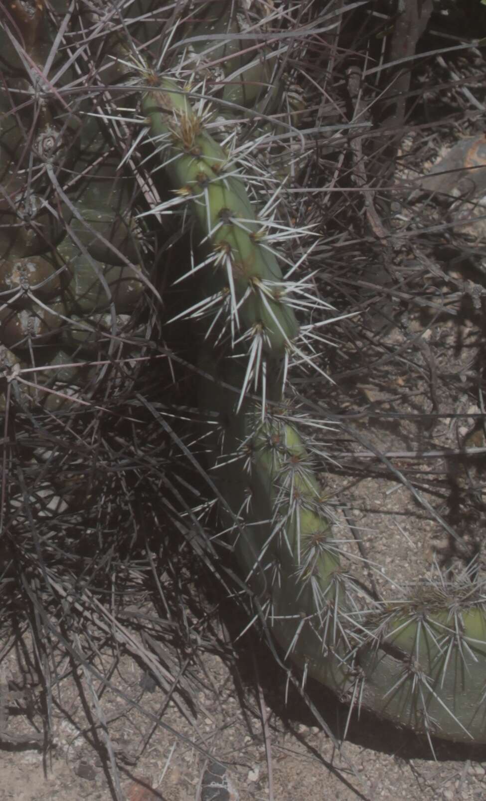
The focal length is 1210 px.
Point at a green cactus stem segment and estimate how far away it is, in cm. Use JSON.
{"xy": [219, 213], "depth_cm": 62.8}
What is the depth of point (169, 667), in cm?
81.6
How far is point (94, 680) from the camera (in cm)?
82.5
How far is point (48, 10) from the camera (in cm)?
68.5
